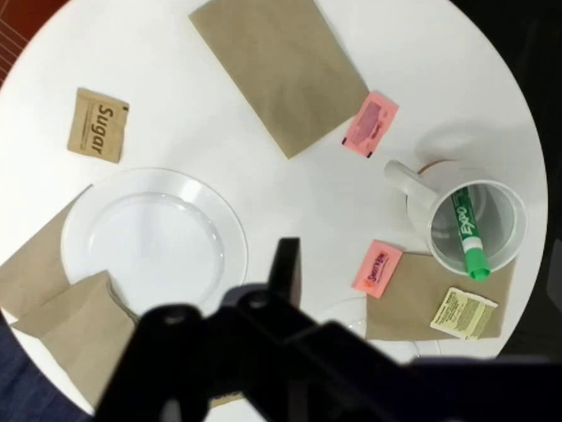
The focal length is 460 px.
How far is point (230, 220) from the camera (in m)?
0.487
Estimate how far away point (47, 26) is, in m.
0.422
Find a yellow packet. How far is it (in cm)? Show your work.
Location: (464, 313)
Opposite edges: (455, 337), (472, 293)
Span in pixels = √((472 - 455)² + (337 - 293)²) = 47 px
Physical span ≈ 5.7 cm
Depth = focal length · physical span / span in pixels = 460 · 5.7 / 47 = 55.8 cm
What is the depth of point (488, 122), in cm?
48.5
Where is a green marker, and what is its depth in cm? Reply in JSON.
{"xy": [471, 231], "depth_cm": 41.6}
